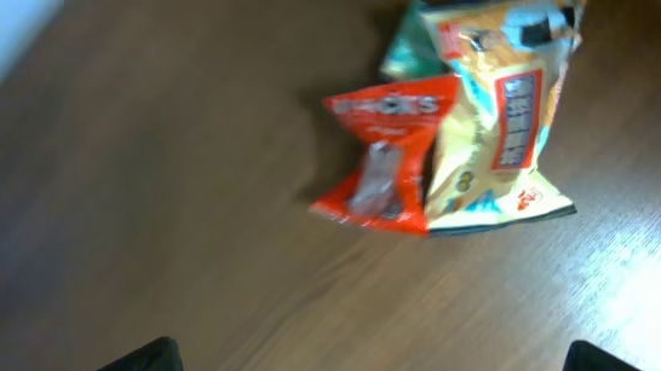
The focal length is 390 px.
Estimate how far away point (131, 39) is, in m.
0.413
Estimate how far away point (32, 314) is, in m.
0.433
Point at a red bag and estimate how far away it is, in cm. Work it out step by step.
Pixel: (394, 114)
Edges: (372, 228), (393, 83)
Size in pixels = sqrt((393 - 372)^2 + (228 - 83)^2) = 147 px
Actual size ≈ 13.1 cm
Depth = focal length * actual size / size in pixels = 390 * 13.1 / 147 = 34.8 cm
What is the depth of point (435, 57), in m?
0.356
